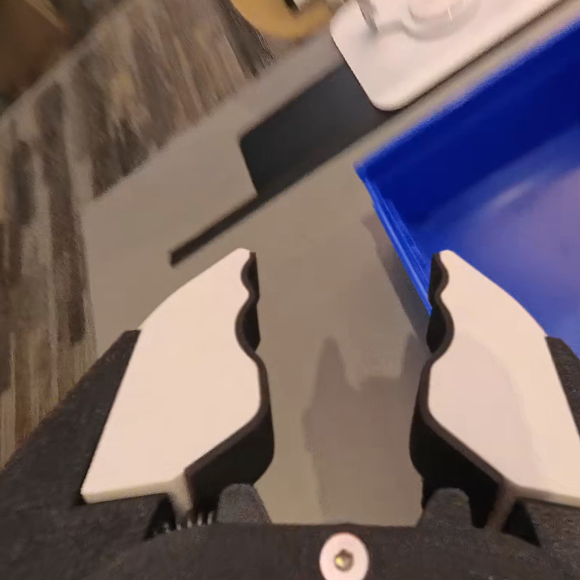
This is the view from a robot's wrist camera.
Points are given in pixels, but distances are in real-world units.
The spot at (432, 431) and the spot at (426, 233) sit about 31 cm from each other.
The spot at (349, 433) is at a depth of 34 cm.
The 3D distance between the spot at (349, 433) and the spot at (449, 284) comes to 27 cm.
